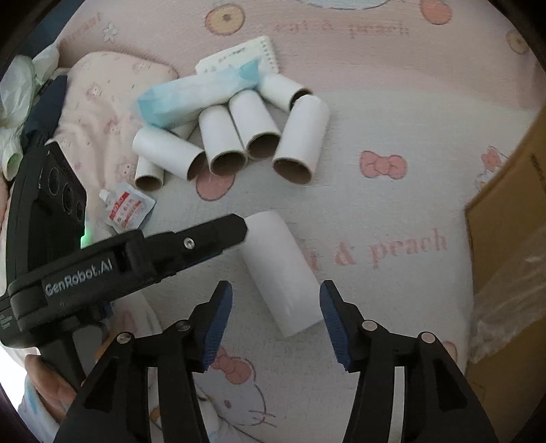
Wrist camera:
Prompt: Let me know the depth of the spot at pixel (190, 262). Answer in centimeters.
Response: 10 centimeters

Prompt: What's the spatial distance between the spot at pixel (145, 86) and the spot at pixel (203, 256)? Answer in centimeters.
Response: 38 centimeters

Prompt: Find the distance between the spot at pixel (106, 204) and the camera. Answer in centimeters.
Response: 24 centimeters

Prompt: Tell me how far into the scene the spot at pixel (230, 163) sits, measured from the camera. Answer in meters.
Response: 0.24 meters

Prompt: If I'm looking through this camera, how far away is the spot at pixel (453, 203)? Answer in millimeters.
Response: 163 millimeters

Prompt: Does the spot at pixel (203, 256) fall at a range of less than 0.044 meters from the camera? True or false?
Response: False

